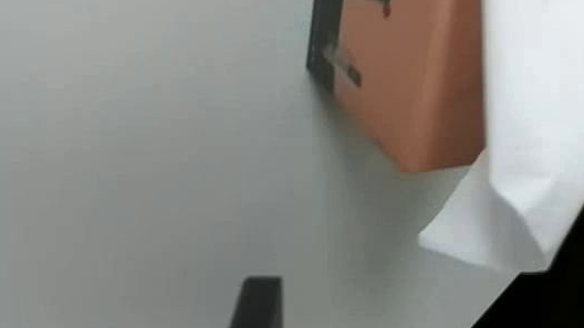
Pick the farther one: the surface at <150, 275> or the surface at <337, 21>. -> surface at <150, 275>
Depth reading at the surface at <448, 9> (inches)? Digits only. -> 13.4
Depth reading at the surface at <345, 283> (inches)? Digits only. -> 23.9
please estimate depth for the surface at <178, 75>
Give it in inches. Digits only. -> 18.0
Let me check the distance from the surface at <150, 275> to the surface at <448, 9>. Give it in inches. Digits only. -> 11.0
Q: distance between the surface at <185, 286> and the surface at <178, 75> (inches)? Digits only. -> 6.2
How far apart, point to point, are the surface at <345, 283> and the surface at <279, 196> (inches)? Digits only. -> 4.4
